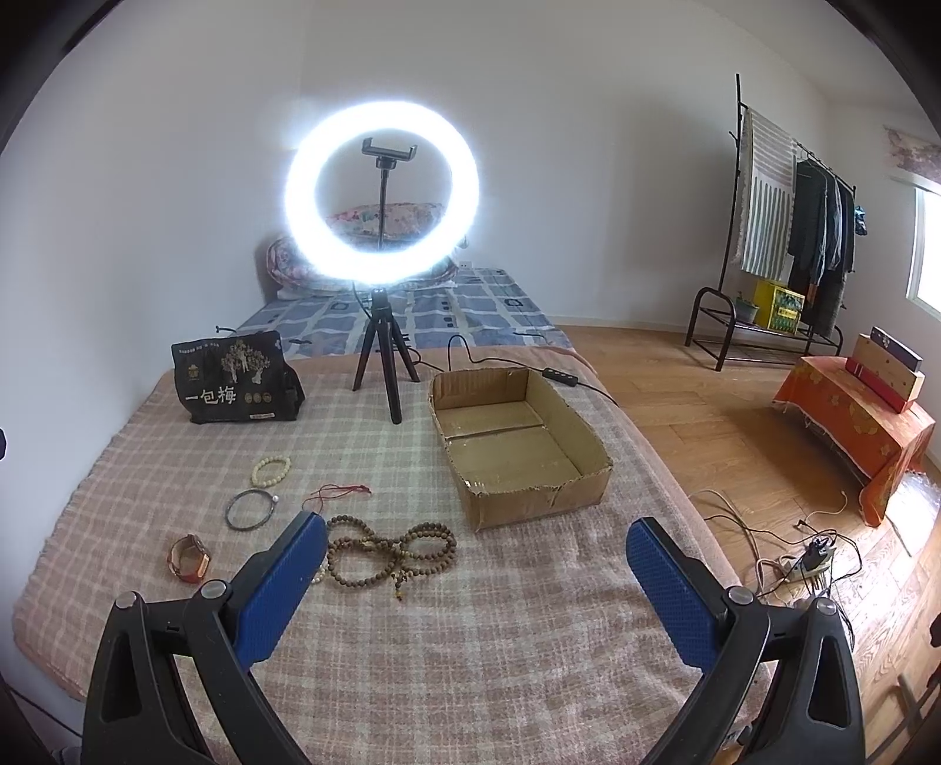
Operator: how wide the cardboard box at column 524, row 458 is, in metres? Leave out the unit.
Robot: 0.19
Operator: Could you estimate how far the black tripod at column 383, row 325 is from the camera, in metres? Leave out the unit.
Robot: 0.53
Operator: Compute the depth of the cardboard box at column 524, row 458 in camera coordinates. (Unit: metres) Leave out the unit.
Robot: 0.48
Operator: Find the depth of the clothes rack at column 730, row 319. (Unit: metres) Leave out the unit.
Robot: 1.55
